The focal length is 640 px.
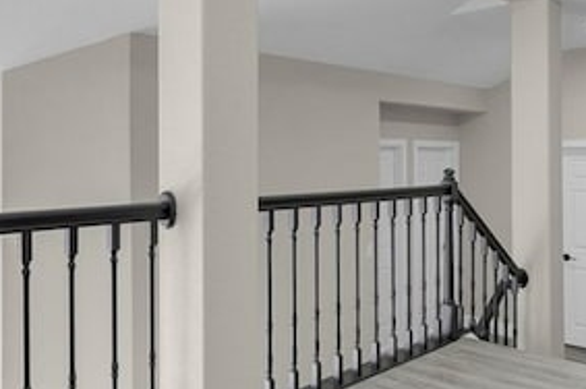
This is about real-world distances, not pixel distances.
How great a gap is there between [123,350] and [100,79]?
178 cm

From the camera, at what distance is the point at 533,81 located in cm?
428

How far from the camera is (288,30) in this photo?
15.3 ft

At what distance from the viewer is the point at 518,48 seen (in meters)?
4.40

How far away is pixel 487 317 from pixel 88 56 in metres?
3.14

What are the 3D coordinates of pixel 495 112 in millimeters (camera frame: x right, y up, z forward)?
(2296, 952, 7491)

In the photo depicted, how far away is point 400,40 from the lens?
5.51m

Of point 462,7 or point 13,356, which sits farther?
point 462,7

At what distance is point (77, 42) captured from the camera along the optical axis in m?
4.04

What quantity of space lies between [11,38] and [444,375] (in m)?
3.08

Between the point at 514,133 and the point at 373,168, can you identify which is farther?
the point at 373,168

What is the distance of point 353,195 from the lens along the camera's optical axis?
10.3ft

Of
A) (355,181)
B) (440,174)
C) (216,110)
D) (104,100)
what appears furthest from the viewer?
(440,174)

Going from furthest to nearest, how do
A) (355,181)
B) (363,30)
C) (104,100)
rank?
(355,181)
(363,30)
(104,100)

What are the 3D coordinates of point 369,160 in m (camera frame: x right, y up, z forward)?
(0.71, 0.34, 6.15)

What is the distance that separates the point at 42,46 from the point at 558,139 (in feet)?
11.1

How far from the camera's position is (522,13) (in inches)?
172

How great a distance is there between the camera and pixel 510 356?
143 inches

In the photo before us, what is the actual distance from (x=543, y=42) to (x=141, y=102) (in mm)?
2644

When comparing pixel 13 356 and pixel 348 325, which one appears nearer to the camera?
pixel 13 356

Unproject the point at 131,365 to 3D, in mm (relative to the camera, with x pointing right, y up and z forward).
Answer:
(-1051, -1094, 4136)

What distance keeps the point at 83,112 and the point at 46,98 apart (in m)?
0.28

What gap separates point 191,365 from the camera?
7.14 feet
